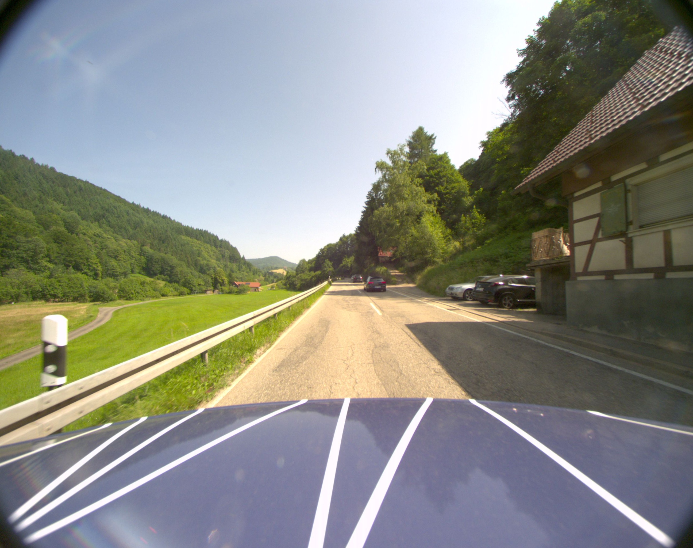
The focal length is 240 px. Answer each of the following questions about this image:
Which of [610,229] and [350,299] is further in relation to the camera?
[350,299]

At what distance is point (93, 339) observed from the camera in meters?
39.6

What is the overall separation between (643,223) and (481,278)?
38.6 ft

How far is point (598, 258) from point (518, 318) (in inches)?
181

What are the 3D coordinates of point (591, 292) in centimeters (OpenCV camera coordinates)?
(577, 38, 575)

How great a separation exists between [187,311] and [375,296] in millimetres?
70744

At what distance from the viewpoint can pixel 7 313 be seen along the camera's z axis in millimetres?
65623

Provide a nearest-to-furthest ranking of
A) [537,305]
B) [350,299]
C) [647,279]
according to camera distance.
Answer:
1. [647,279]
2. [537,305]
3. [350,299]

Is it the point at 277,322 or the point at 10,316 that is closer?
the point at 277,322

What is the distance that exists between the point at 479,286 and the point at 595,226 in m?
6.01

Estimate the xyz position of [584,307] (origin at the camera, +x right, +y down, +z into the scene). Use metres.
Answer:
(5.74, 0.74, 5.92)

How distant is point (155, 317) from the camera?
61065 millimetres

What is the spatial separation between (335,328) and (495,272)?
1310 cm

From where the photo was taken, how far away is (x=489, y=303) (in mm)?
10724

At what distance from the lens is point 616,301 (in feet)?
17.1

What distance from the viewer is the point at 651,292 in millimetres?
4617

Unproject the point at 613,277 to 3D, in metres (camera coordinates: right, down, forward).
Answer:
(5.83, 0.03, 5.35)

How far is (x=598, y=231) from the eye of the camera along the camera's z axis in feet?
18.7

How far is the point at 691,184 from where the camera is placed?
4.21m

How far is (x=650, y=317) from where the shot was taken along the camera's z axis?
15.1 ft

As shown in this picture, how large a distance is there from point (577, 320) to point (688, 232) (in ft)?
8.52

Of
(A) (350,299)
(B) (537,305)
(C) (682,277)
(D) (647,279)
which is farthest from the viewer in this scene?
(A) (350,299)

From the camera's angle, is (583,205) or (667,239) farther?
(583,205)
